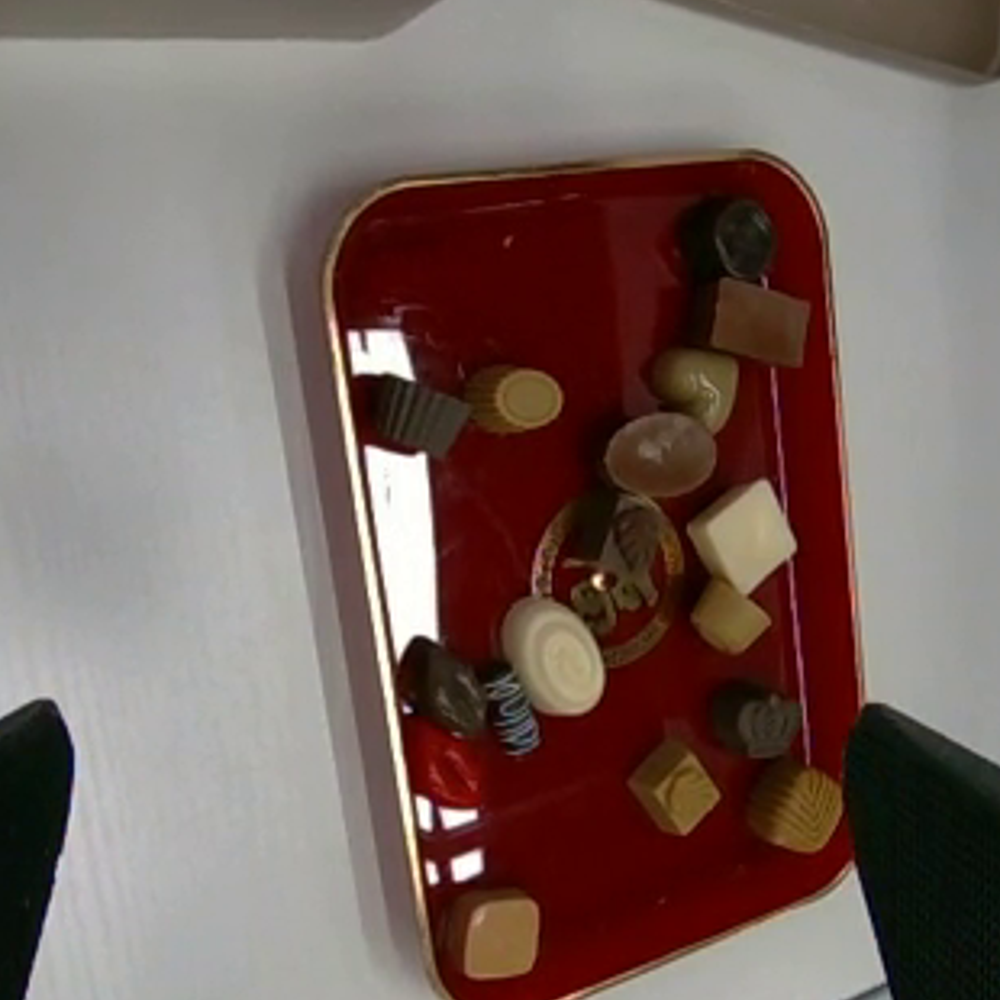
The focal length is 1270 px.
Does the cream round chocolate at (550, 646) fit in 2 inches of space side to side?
Yes.
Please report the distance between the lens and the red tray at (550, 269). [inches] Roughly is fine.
14 inches.
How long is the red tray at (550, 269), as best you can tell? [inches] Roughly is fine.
9 inches.
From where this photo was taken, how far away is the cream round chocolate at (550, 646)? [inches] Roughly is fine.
14 inches.
